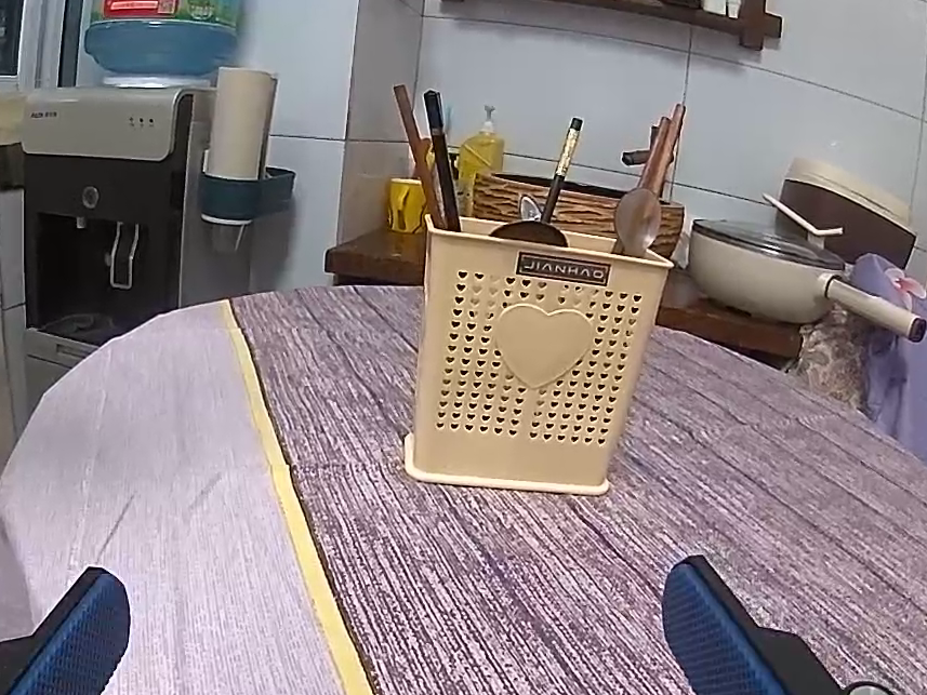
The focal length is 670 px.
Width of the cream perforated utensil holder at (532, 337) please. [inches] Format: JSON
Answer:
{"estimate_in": 5.2}
